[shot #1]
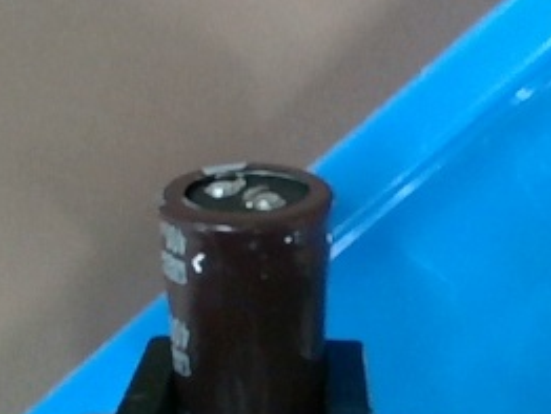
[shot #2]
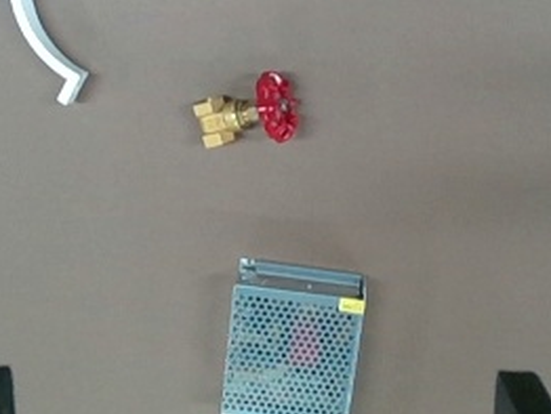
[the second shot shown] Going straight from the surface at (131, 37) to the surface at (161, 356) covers 26.0 cm.
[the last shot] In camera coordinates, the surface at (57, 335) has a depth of 68.6 cm.
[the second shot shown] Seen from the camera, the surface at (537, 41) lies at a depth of 58.8 cm.
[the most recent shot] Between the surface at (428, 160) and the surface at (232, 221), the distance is 15.9 cm.
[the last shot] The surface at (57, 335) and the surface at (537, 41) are 44.5 cm apart.
